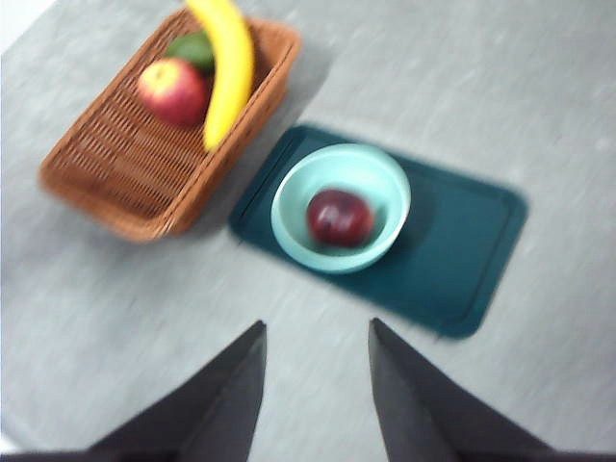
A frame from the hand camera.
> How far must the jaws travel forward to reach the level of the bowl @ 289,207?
About 28.7 cm along the axis.
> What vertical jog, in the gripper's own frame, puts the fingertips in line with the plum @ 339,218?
The TCP, moving up or down in the gripper's own frame to center on the plum @ 339,218, needs to go 5.5 cm down.
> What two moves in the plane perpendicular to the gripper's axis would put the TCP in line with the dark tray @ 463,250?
Shift 13.5 cm to the right and 9.0 cm down.
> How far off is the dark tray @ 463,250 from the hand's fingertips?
Around 30.7 cm to the dark tray @ 463,250.
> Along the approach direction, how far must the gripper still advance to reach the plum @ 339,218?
I'd say 25.2 cm.
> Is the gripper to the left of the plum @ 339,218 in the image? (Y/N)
Y
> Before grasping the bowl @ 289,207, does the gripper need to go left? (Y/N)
Y
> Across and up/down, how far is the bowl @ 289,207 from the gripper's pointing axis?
To line the gripper up with the bowl @ 289,207 in its own frame, it should move 2.5 cm to the left and 5.7 cm down.
